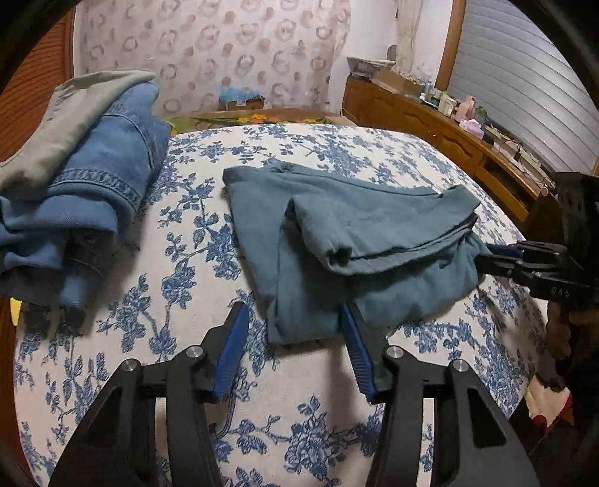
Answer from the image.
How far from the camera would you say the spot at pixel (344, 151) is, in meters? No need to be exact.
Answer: ~0.30 meters.
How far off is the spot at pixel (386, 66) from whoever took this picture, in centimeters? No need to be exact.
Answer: ~146 centimeters.
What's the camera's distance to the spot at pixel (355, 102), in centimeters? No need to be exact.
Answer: ~182 centimeters.
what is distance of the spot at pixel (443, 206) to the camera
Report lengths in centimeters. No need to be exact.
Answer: ~18 centimeters.
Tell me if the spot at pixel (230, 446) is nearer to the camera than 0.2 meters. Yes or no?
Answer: Yes.
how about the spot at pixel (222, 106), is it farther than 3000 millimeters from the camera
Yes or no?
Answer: No.
